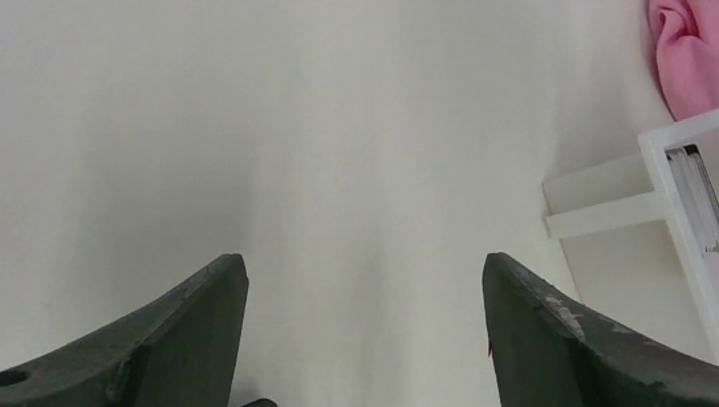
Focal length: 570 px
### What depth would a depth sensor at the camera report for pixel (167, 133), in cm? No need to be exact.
23

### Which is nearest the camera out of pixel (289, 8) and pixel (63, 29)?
pixel (63, 29)

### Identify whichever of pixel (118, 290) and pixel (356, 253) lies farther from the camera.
pixel (356, 253)

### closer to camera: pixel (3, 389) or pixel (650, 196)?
pixel (3, 389)

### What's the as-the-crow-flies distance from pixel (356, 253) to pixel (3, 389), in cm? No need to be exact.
20

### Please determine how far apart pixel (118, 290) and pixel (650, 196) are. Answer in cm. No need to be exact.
24

